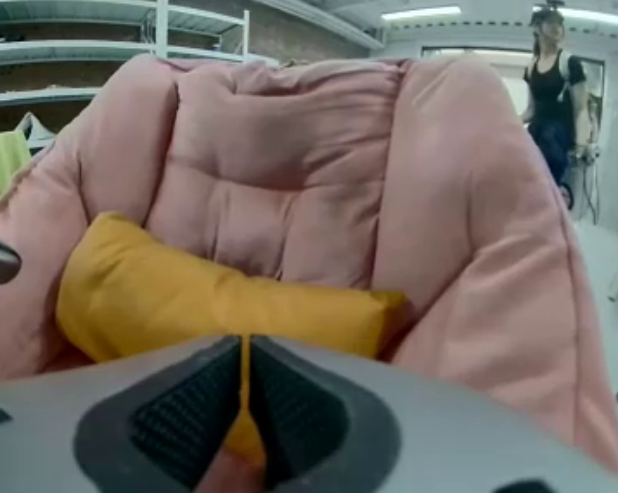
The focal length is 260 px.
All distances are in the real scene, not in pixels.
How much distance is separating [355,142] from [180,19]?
2.917 metres

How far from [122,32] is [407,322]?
10.698 feet

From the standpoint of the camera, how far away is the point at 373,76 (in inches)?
12.94

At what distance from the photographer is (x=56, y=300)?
22.5 centimetres

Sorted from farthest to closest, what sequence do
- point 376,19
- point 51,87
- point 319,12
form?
point 376,19 → point 319,12 → point 51,87

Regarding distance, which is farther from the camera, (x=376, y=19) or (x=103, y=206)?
(x=376, y=19)

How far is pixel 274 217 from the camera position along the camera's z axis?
1.169 ft

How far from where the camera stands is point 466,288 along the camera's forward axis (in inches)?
7.72

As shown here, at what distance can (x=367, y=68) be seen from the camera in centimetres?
32.9

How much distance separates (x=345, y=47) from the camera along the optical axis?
4.050 meters

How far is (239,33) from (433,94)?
119.80 inches

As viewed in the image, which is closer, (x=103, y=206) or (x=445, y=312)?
(x=445, y=312)

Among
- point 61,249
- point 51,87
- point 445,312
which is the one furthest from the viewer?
point 51,87

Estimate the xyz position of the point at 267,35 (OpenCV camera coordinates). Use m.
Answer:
(-0.456, -2.949, 2.911)

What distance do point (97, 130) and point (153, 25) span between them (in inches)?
111.14

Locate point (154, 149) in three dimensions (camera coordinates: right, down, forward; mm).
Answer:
(-243, -152, 348)

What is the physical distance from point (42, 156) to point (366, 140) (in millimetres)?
473

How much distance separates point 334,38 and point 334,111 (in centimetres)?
493.0

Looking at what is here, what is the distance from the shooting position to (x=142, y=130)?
0.326 m

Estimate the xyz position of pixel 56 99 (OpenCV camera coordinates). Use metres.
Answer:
(-2.227, -1.274, 1.396)

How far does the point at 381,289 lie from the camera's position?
0.953 feet

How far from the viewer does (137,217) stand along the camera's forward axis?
13.34 inches

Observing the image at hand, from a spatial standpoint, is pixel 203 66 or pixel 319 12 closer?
pixel 203 66
